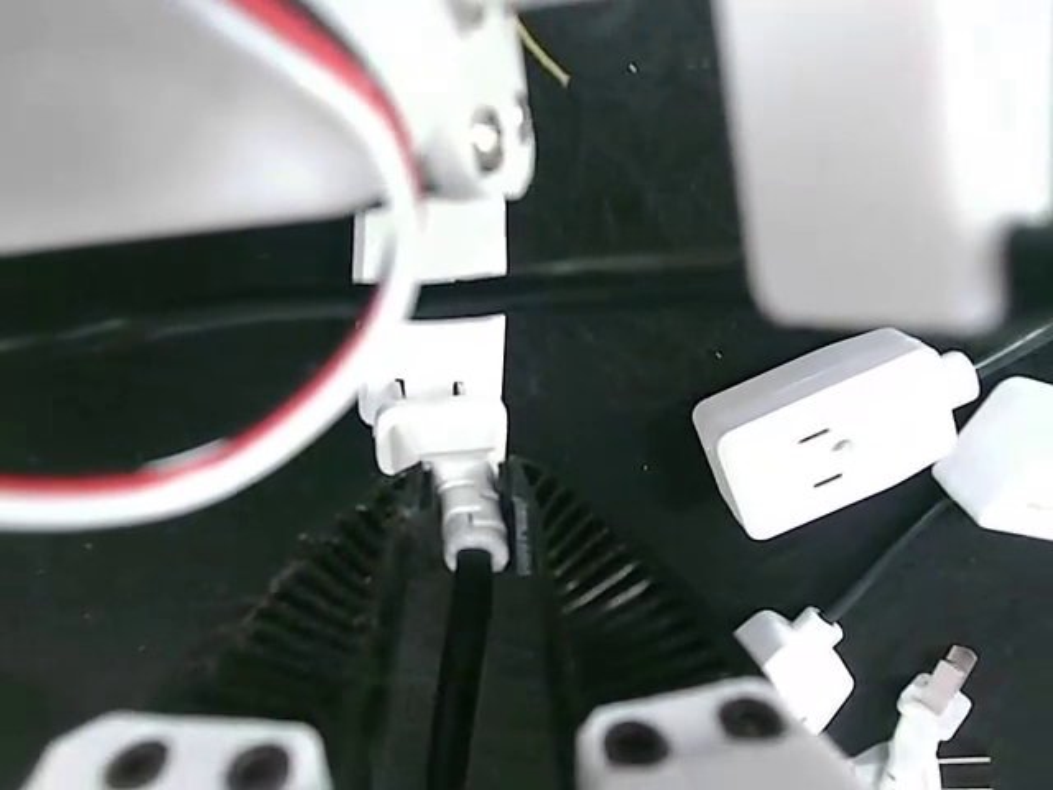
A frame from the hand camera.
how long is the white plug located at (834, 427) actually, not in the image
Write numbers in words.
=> Six centimetres.
